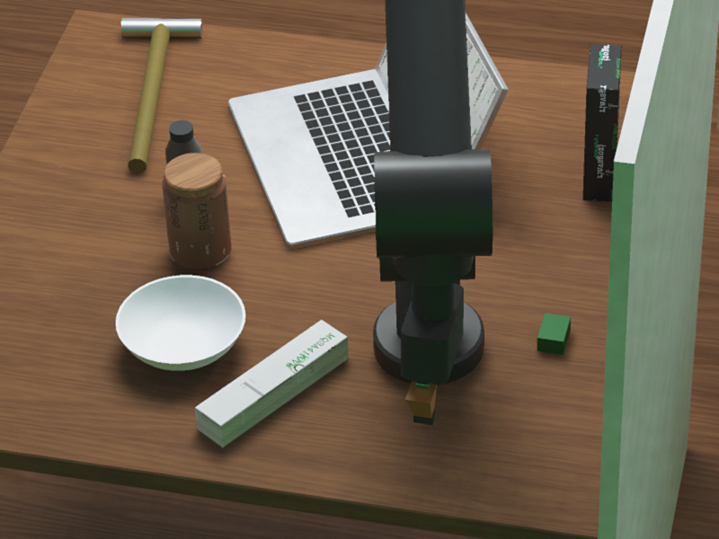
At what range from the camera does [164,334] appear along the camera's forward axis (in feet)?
10.286

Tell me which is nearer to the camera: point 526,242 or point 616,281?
point 616,281

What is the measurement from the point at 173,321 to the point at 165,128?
15.10 inches

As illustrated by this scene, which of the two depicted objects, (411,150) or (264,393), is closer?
(411,150)

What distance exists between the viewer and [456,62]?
2473 millimetres

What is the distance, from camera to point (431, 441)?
2.991 meters

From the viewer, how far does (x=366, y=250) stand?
324.5cm

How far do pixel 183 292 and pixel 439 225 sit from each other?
80.2 cm

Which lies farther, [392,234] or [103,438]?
[103,438]

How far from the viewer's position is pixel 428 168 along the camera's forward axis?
2.418 m

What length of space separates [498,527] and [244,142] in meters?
0.743

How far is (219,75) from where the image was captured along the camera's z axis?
3525 millimetres

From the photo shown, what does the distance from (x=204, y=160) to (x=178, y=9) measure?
1721mm

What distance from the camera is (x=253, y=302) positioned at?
3180mm

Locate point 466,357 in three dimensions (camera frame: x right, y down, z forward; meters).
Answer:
(0.125, 0.104, 3.048)

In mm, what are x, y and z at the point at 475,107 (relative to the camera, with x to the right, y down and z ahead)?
(145, -202, 3234)

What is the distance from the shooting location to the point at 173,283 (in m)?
3.152
